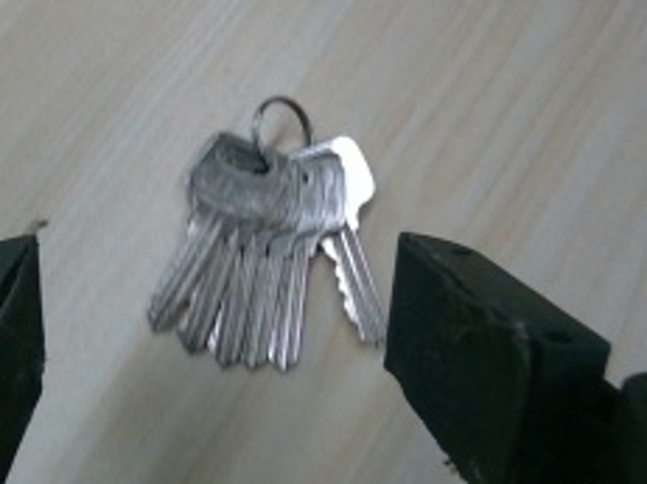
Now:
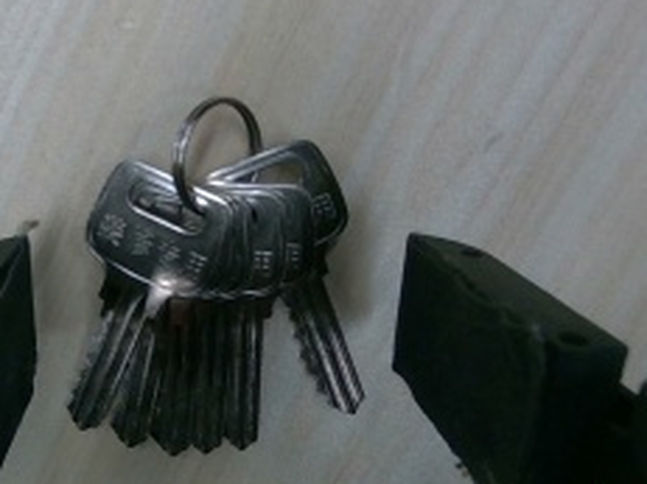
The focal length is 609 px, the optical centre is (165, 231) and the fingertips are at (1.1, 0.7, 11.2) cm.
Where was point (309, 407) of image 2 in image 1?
[343, 346]
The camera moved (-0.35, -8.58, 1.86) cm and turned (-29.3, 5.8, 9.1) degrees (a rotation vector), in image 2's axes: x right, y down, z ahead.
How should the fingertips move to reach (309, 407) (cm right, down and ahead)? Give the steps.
Same point in image 1: (343, 346)
Lens distortion: small
With the camera's turn undone = (343, 346) rotated by (29.3, -5.8, -9.1) degrees = (274, 2)
Parallax in y = 2 - 407 = -405 px
Pixels from centre = 2 - 231 = -229 px
Depth = (focal length * move down - pixels from centre * move ahead) / parallax = (609 * (-8.58) - (-229) * 1.86) / (-405) = (-5225.22 - (-425.94)) / (-405) = -4799.28 / (-405) = 11.9 cm
Right of the camera = (x - centre x) * depth / focal length = (309 - 165) * 11.9 / 609 = 2.8 cm
Down from the camera = (y - centre y) * depth / focal length = (407 - 231) * 11.9 / 609 = 3.4 cm
Offset = (right, down, depth) - fingertips = (2.8, 3.4, 11.9) - (1.1, 0.7, 11.2) = (1.7, 2.7, 0.7) cm
Would the fingertips close on that exact spot? no
